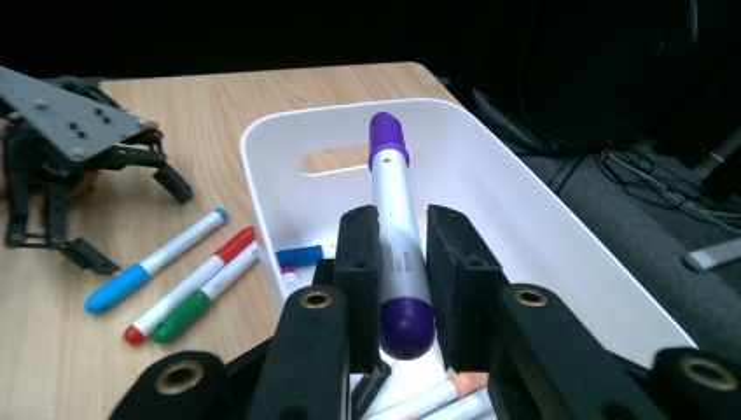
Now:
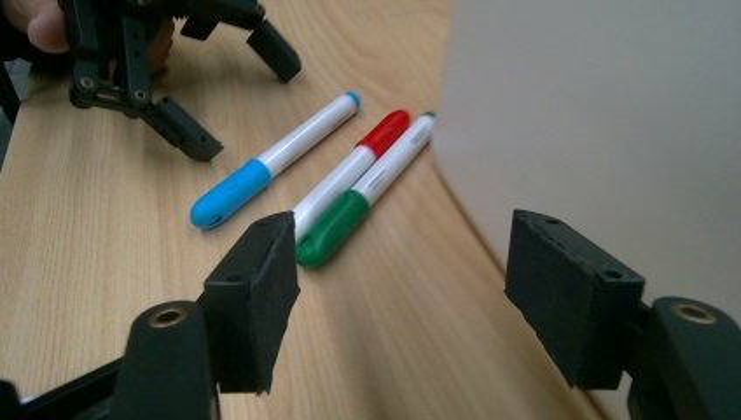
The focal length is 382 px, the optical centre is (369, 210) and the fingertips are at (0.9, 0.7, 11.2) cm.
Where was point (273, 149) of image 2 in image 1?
[153, 256]
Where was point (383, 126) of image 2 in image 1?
[235, 240]
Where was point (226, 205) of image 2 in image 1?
[112, 298]
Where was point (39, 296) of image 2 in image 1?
out of view
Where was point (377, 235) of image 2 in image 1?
[215, 320]
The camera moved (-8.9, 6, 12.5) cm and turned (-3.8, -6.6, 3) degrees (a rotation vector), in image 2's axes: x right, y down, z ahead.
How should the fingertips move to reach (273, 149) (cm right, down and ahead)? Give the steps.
Match in image 1: (153, 256)
Lens distortion: small
Without the rotation = (153, 256) rotated by (3.8, 6.6, -3) degrees = (211, 238)
Shift in y = 238 - 149 = 89 px
Pixels from centre = 238 - 210 = 28 px
Depth = (focal length × move down - pixels from centre × move ahead) / shift = (382 × 6 - 28 × 12.5) / 89 = (2292 - 350) / 89 = 1942 / 89 = 21.8 cm
Right of the camera = (x - centre x) × depth / focal length = (273 - 369) × 21.8 / 382 = -5.5 cm
Down from the camera = (y - centre y) × depth / focal length = (149 - 210) × 21.8 / 382 = -3.5 cm
Offset = (right, down, depth) - fingertips = (-5.5, -3.5, 21.8) - (0.9, 0.7, 11.2) = (-6.4, -4.2, 10.6) cm
If I closed now, would that point be between the fingertips? no
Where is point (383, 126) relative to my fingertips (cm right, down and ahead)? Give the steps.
Match in image 1: (235, 240)
Lens distortion: small
Without the rotation = (235, 240) rotated by (3.8, 6.6, -3) degrees = (284, 220)
Shift in x = 284 - 383 = -99 px
Pixels from centre = 284 - 369 = -85 px
Depth = (focal length × move right - pixels from centre × move ahead) / shift = (382 × (-8.9) - (-85) × 12.5) / (-99) = (-3399.8 - (-1062.5)) / (-99) = -2337.3 / (-99) = 23.6 cm
Right of the camera = (x - centre x) × depth / focal length = (383 - 369) × 23.6 / 382 = 0.9 cm
Down from the camera = (y - centre y) × depth / focal length = (126 - 210) × 23.6 / 382 = -5.2 cm
Offset = (right, down, depth) - fingertips = (0.9, -5.2, 23.6) - (0.9, 0.7, 11.2) = (0.0, -5.9, 12.4) cm
If I closed now, would that point be between the fingertips? no
